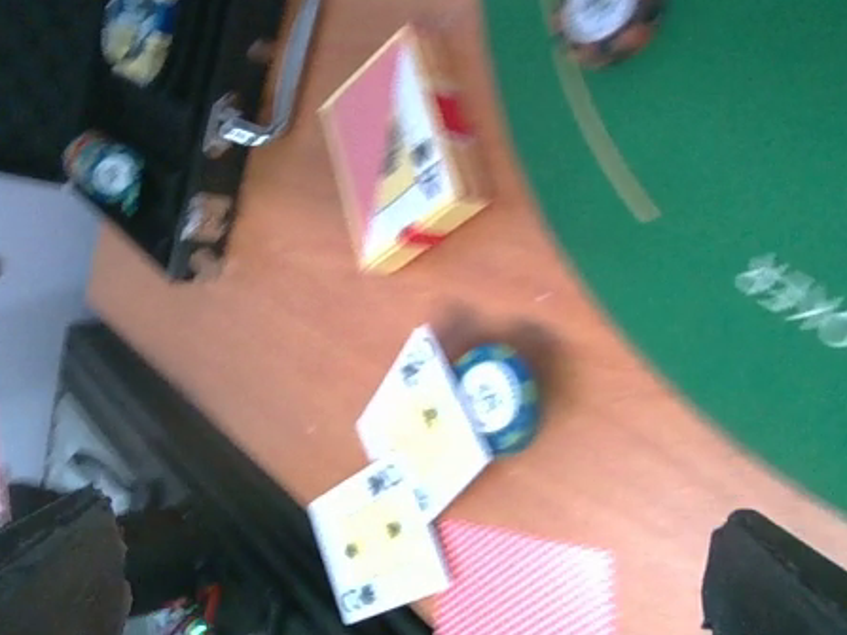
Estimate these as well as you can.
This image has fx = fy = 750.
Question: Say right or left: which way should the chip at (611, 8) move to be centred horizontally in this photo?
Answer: left

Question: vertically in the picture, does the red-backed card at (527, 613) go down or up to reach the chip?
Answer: up

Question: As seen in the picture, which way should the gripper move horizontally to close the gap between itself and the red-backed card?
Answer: right

